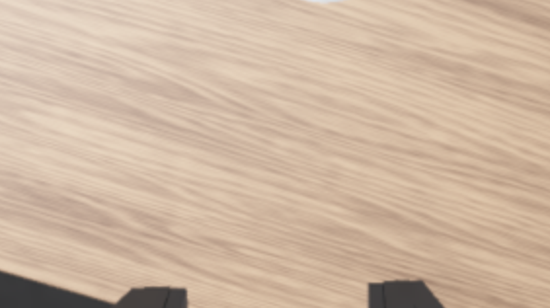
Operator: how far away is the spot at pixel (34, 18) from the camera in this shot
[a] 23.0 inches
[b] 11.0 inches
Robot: a
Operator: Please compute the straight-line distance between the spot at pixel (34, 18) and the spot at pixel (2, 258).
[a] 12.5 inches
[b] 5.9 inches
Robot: b
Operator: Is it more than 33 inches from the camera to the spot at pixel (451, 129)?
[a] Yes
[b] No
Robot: b
